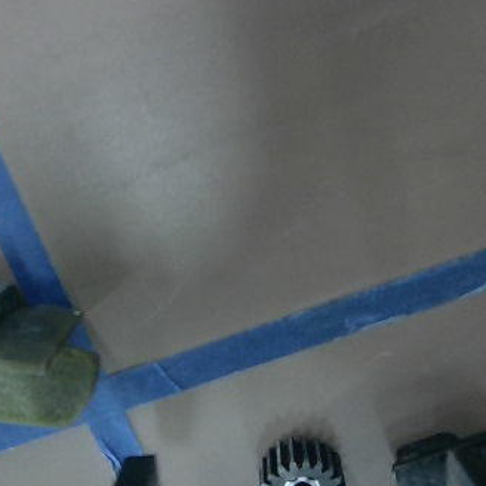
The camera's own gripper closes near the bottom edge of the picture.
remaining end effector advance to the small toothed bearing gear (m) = 0.011
